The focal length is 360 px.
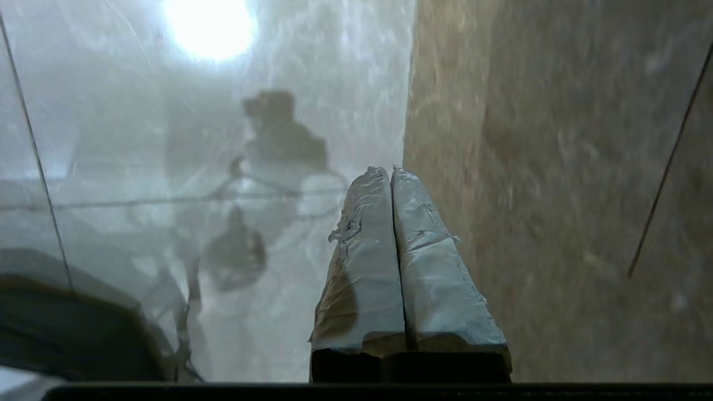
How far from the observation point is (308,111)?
1.994 ft

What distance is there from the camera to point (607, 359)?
313 mm

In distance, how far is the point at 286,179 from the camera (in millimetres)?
638

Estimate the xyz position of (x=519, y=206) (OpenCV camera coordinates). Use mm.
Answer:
(184, 7, 406)

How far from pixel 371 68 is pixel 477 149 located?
0.821 ft

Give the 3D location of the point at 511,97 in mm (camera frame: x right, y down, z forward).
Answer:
(175, -117, 405)

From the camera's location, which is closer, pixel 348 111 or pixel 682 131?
pixel 682 131

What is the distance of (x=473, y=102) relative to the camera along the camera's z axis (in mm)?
473

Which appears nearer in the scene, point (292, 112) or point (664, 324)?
point (664, 324)

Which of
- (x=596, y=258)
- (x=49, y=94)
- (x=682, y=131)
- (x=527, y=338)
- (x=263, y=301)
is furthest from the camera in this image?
(x=263, y=301)

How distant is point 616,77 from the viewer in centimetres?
29.0

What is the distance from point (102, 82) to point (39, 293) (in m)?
0.344

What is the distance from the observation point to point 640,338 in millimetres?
285

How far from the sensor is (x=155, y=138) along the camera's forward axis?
0.550m

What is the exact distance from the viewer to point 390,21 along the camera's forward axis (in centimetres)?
59.6

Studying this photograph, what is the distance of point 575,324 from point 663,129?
192 millimetres

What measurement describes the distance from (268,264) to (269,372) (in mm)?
264

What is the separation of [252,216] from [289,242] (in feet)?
0.289

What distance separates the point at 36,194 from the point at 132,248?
0.151 m

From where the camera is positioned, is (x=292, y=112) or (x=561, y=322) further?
(x=292, y=112)

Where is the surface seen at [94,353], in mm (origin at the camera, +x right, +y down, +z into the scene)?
(-355, 207, 479)

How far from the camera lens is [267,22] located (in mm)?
544

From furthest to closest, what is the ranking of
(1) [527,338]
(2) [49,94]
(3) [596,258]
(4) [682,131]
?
(2) [49,94] > (1) [527,338] > (3) [596,258] > (4) [682,131]
